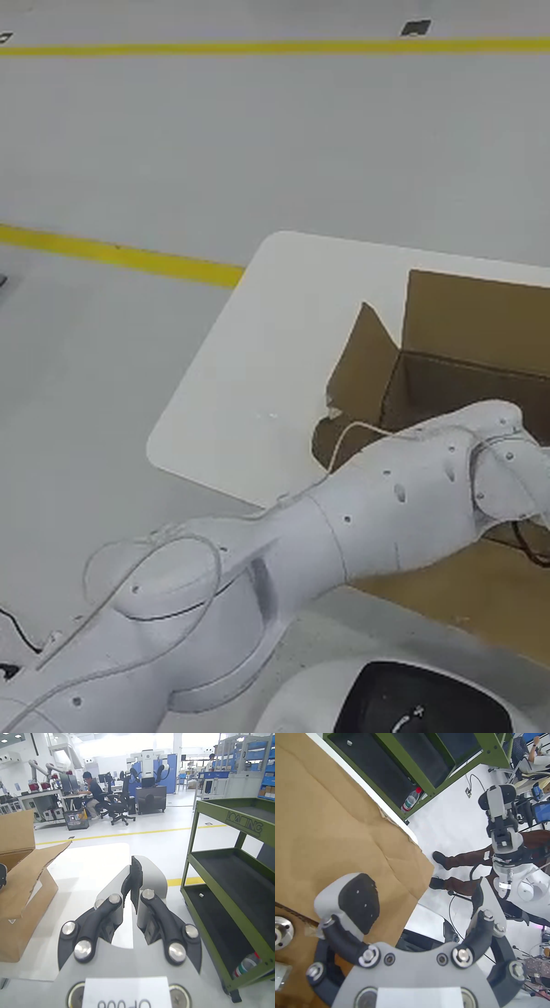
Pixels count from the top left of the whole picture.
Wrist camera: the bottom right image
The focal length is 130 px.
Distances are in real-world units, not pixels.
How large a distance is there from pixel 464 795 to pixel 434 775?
116.7 centimetres

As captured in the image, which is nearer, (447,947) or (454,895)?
(447,947)

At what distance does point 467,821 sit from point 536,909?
1.544 metres

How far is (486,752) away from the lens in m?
0.416

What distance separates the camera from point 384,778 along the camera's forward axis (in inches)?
33.69

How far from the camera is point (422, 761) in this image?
646 millimetres

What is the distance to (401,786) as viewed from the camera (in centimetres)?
92.4

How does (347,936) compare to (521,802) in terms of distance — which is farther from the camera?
(521,802)

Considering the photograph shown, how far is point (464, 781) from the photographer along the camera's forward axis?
5.373ft

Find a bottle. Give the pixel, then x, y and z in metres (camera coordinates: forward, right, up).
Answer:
(411,800), at (0.827, -0.006, 0.467)

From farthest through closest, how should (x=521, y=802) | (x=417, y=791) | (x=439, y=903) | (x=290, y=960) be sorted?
(x=521, y=802), (x=439, y=903), (x=417, y=791), (x=290, y=960)

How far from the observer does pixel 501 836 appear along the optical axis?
0.700ft

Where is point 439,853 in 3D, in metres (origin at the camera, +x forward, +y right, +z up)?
(1.218, 0.260, 0.165)

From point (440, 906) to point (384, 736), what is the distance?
1258 millimetres

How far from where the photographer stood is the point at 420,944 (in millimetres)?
692

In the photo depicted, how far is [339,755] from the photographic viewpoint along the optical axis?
0.698 m

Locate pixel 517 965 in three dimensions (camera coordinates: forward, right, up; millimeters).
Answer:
(58, 55, -51)

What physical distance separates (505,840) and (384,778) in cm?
94.4
